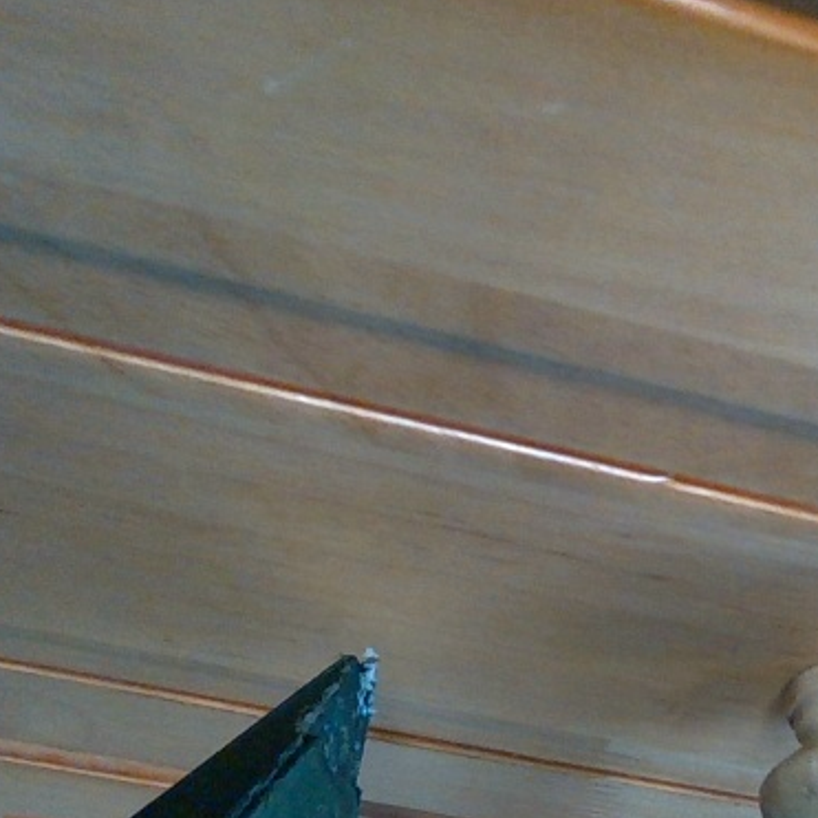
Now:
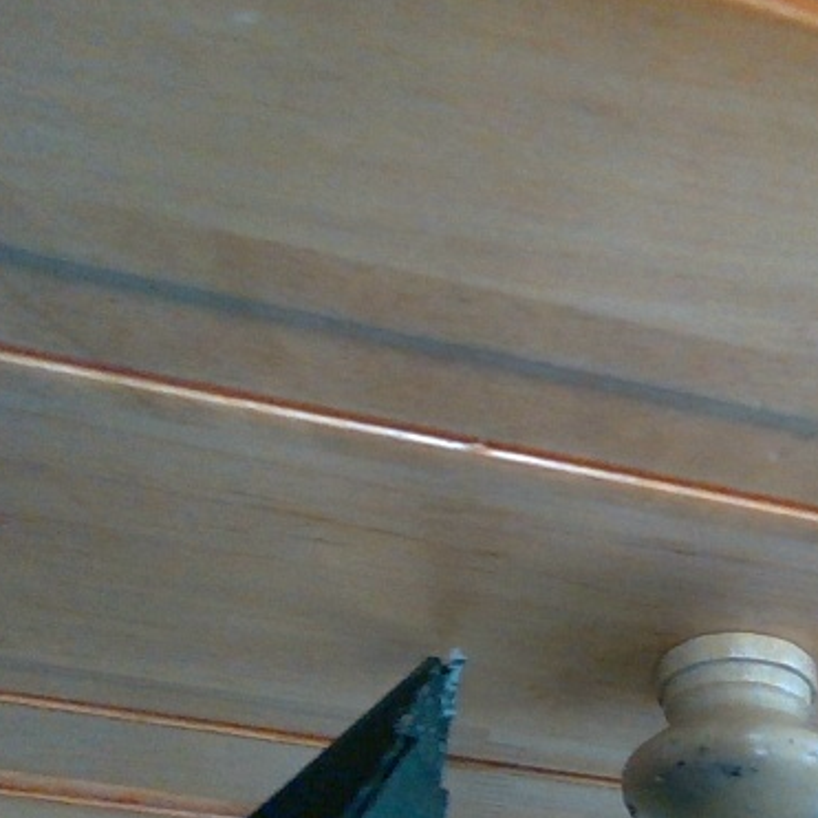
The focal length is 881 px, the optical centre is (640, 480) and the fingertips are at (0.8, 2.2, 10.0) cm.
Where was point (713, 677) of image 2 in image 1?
out of view
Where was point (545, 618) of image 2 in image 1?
[691, 637]
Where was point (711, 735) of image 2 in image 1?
out of view
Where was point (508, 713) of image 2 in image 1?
[633, 725]
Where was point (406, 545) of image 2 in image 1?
[578, 566]
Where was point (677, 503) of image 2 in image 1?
out of view
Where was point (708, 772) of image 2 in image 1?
out of view
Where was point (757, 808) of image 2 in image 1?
out of view
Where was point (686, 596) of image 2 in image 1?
out of view
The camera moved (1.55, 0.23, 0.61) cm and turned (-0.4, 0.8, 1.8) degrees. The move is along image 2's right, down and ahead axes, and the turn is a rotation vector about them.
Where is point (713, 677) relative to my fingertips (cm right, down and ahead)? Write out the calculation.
In image 1: out of view, so can't triangulate
Estimated depth ~ 9.6 cm
Right of the camera = (x - centre x) * depth / focal length = (713 - 640) * 9.6 / 881 = 0.8 cm
Down from the camera = (y - centre y) * depth / focal length = (677 - 480) * 9.6 / 881 = 2.1 cm
From the fingertips = (right, down, depth) - fingertips = (0.8, 2.1, 9.6) - (0.8, 2.2, 10.0) = (0.0, -0.1, -0.4) cm
Would the fingertips close on that exact spot? yes
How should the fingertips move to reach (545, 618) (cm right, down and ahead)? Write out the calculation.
In image 1: (691, 637)
Lens distortion: small
With the camera's turn undone = (691, 637) rotated by (0.4, -0.8, -1.8) degrees = (683, 629)
Parallax in x = 683 - 545 = 138 px
Pixels from centre = 683 - 640 = 43 px
Depth = (focal length * move right - pixels from centre * move ahead) / parallax = (881 * 1.55 - 43 * 0.61) / 138 = (1365.55 - 26.23) / 138 = 1339.32 / 138 = 9.7 cm
Right of the camera = (x - centre x) * depth / focal length = (545 - 640) * 9.7 / 881 = -1.0 cm
Down from the camera = (y - centre y) * depth / focal length = (618 - 480) * 9.7 / 881 = 1.5 cm
From the fingertips = (right, down, depth) - fingertips = (-1.0, 1.5, 9.7) - (0.8, 2.2, 10.0) = (-1.8, -0.7, -0.3) cm
Would the fingertips close on that exact spot? yes
